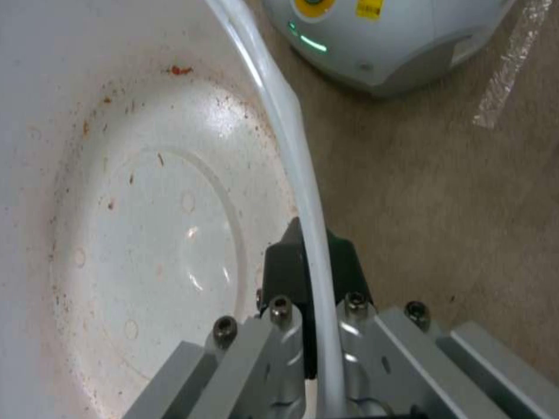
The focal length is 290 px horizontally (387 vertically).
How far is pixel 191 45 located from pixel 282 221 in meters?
0.093

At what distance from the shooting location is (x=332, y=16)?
479 mm

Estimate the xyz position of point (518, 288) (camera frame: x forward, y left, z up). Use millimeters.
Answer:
(593, -501, -124)

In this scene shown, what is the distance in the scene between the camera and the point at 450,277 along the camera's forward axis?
0.645 metres

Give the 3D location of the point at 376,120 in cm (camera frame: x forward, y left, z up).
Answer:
(70.3, -23.9, 16.3)

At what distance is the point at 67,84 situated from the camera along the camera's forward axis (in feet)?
0.596

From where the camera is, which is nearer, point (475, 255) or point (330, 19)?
point (330, 19)

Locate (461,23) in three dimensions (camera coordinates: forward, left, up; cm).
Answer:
(44.5, -28.5, 21.8)

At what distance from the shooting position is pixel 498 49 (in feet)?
1.952

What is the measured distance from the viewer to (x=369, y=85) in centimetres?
59.6

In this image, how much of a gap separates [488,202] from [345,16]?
433 mm

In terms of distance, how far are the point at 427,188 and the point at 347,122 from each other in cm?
22.6

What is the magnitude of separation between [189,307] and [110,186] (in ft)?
0.285

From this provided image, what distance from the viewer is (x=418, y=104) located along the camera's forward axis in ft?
2.175

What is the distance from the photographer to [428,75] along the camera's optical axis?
0.575 metres

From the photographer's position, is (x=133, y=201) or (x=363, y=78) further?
(x=363, y=78)

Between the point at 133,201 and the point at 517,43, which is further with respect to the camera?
the point at 517,43

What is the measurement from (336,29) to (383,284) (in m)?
0.458

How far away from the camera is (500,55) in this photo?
1.947ft

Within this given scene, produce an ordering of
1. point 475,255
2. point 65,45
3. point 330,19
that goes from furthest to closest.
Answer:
point 475,255 > point 330,19 > point 65,45

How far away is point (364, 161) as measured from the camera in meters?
0.719

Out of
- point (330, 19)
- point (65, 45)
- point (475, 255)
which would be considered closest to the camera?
point (65, 45)

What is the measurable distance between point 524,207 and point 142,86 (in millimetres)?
717
